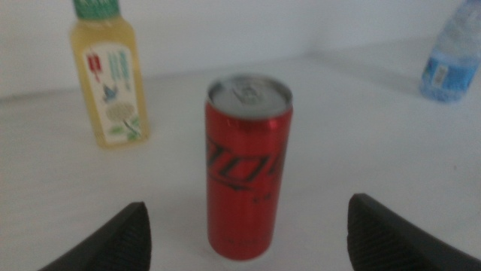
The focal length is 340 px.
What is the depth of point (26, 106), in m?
0.480
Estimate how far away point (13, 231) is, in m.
0.297
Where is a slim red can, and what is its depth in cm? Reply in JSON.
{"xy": [249, 100], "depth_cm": 21.2}
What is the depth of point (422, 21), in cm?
71.3
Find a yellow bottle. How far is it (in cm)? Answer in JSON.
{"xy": [102, 37], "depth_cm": 31.7}
